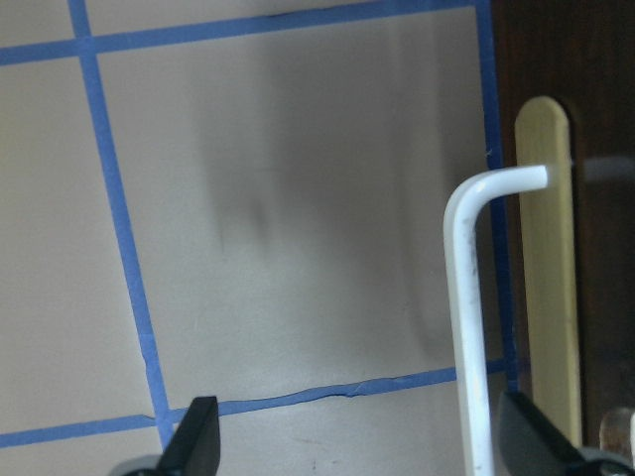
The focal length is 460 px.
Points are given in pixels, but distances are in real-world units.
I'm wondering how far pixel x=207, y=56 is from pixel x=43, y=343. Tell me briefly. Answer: Going straight from pixel x=43, y=343 to pixel x=207, y=56 covers 21.1 centimetres.
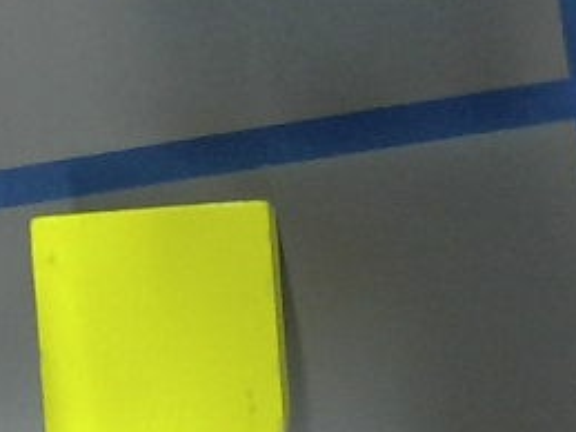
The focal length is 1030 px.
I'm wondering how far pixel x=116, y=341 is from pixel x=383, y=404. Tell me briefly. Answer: Going straight from pixel x=383, y=404 to pixel x=116, y=341 covers 7.7 centimetres.
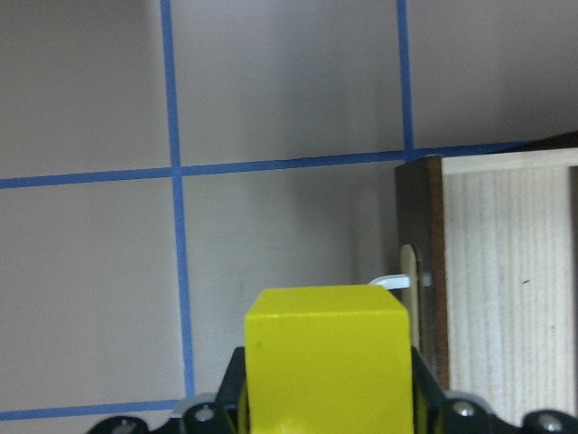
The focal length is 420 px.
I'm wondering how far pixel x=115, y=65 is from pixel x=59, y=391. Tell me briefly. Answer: Going straight from pixel x=59, y=391 to pixel x=115, y=65 covers 34.0 centimetres.
